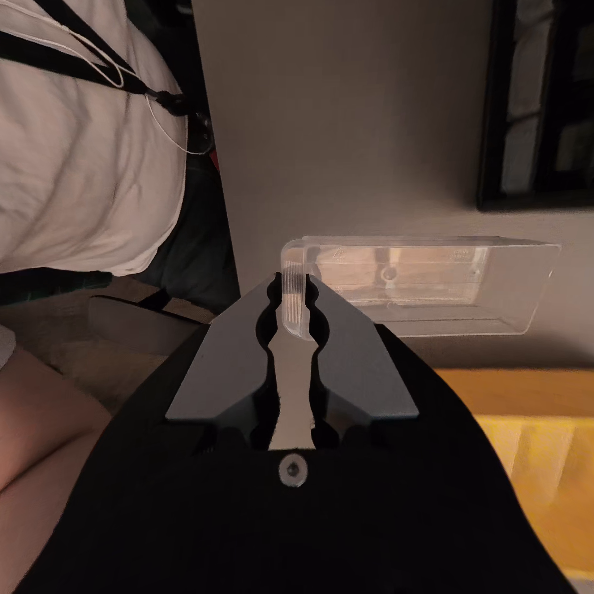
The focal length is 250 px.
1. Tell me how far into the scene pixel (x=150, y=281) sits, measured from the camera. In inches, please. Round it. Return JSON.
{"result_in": 19}
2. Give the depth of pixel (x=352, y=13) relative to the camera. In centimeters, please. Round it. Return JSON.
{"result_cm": 23}
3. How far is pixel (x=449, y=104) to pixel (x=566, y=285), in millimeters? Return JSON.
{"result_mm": 238}
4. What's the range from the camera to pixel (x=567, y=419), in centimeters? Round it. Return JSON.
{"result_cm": 22}
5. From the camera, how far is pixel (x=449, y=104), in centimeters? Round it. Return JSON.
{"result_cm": 24}
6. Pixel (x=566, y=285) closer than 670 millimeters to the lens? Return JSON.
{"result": true}
